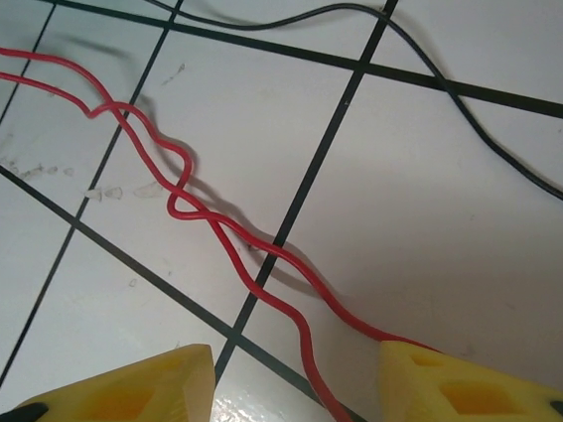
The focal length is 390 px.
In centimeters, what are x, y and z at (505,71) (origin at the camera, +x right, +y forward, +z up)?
(6.4, 11.1, 4.0)

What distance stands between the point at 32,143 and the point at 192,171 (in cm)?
11.4

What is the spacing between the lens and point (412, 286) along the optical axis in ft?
0.358

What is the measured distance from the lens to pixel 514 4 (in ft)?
0.372

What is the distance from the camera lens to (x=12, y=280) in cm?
19.1

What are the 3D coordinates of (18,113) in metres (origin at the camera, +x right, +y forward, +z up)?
(-0.148, 0.222, 0.055)

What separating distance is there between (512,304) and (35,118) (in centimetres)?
23.6

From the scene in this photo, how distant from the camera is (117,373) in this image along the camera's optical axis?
0.074 metres

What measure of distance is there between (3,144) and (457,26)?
0.772ft

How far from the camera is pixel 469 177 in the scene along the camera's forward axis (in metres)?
0.109

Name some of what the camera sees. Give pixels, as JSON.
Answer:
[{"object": "black cable", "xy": [436, 75]}]

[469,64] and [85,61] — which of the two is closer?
[469,64]

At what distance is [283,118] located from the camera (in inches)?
5.55

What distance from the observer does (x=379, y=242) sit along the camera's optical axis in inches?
4.56

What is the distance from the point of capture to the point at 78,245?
0.175m

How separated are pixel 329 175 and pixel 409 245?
3.4 cm

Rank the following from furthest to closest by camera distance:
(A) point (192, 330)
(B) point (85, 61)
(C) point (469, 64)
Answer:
(B) point (85, 61)
(A) point (192, 330)
(C) point (469, 64)

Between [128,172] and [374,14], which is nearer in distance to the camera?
[374,14]
